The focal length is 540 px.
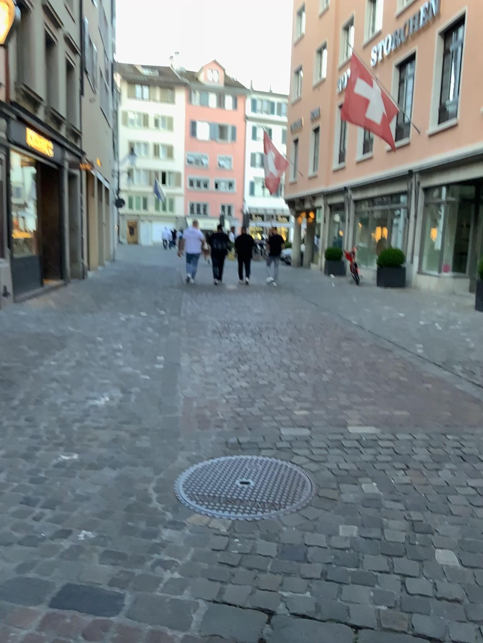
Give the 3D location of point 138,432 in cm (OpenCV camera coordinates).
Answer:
(-67, 77, 353)

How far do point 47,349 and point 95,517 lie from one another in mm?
2714

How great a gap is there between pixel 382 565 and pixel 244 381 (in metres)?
2.46

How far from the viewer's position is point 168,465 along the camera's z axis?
302 cm

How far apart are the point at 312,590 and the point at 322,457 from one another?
1.25 m

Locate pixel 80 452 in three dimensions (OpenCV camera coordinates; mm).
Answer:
(-936, 807, 3139)

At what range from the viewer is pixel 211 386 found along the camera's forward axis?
4.33 metres

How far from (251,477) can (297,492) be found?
28 centimetres

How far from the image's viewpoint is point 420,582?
1961 millimetres

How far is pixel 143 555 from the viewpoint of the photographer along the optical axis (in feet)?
6.95

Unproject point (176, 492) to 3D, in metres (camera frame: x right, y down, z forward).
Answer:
(-0.32, 0.88, 2.65)

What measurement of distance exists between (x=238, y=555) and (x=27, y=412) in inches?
82.9

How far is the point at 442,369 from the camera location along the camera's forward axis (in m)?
4.68

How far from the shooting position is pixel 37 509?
2463 mm

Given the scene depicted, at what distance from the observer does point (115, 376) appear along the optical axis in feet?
14.6

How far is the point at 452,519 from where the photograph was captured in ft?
8.00

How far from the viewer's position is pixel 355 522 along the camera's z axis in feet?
7.84

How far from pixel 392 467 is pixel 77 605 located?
1.83 metres
